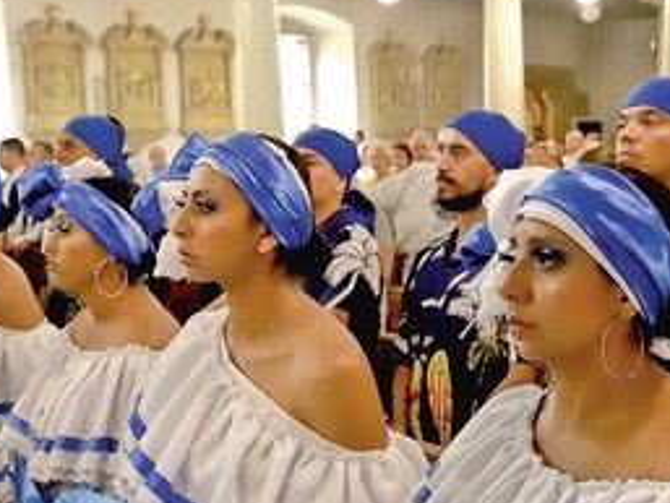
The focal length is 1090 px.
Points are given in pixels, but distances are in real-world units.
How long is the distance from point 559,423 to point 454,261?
6.40ft

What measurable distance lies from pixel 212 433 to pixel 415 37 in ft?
52.5

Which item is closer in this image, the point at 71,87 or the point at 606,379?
the point at 606,379

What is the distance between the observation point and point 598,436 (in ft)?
5.23

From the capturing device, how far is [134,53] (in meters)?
14.8

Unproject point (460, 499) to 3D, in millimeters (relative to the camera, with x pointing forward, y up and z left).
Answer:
(1691, -393, -198)

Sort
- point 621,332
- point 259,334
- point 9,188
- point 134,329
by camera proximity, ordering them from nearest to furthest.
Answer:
point 621,332
point 259,334
point 134,329
point 9,188

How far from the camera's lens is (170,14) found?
15.1m

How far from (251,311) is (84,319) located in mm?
993

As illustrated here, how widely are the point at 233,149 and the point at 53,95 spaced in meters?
12.3

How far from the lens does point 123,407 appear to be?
9.30 feet

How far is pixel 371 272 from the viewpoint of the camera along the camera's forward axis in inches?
154

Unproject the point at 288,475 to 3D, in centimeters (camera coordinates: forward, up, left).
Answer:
(208, -43, 9)

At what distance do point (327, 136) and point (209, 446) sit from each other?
90.3 inches

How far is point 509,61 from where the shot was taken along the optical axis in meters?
13.3

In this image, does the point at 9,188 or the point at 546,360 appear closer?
the point at 546,360

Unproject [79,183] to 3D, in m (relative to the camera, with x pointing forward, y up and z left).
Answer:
(3.13, 0.19, 0.73)

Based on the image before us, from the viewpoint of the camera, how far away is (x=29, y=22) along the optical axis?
13894mm

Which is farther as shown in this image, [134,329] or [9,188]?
[9,188]

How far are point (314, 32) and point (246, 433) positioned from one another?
51.3ft

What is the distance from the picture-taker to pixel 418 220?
5773 millimetres

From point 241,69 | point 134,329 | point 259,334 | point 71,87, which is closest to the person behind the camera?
point 259,334

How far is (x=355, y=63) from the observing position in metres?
17.0
